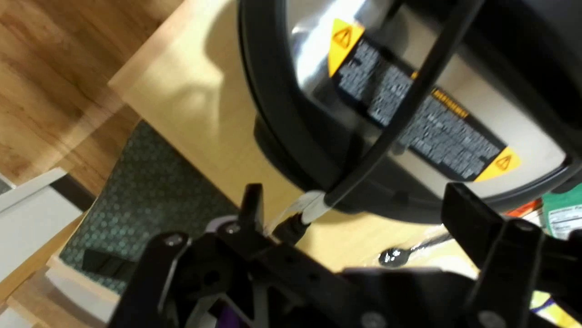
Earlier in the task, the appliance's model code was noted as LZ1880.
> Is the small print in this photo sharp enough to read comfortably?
no, it's too blurry
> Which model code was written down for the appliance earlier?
LZ1880
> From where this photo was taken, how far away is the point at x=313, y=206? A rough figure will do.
Roughly 22 centimeters.
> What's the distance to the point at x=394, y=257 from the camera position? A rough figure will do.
Roughly 51 centimeters.
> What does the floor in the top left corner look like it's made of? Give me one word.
wood
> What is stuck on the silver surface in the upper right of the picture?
a warning label
